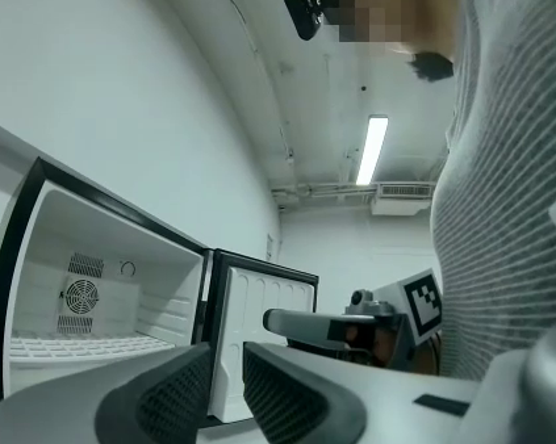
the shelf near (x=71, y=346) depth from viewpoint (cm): 19
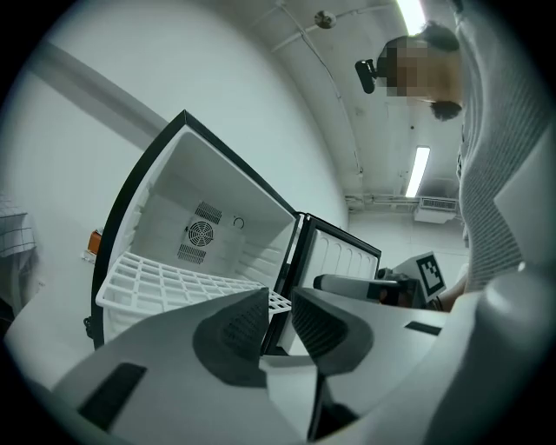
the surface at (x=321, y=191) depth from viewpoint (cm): 199
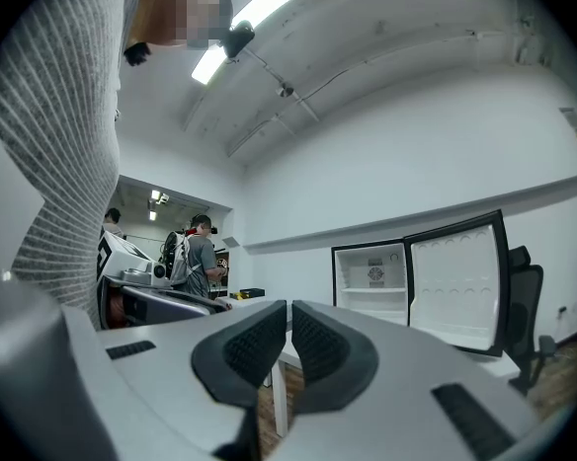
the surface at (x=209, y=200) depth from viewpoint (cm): 227
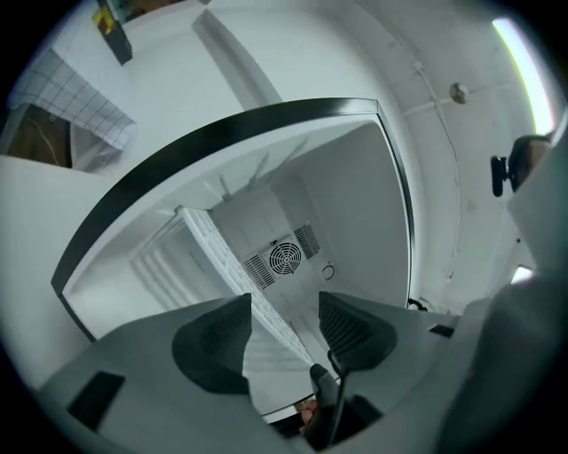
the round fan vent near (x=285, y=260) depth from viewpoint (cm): 33
